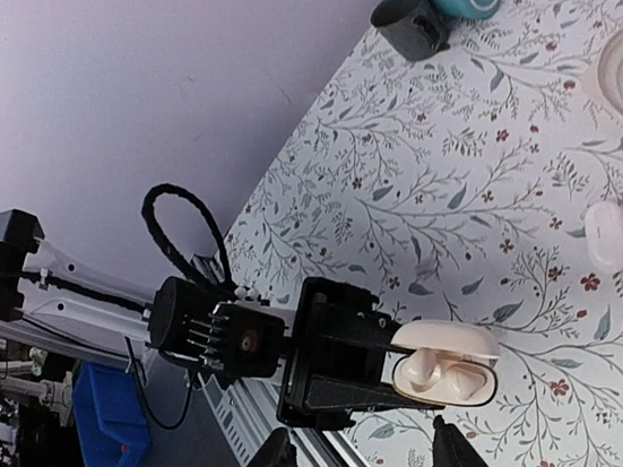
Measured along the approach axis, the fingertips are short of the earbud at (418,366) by 6.7 centimetres.
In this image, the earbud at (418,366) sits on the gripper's right.
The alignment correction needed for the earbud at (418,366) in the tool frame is 2.6 centimetres to the right and 3.5 centimetres down.
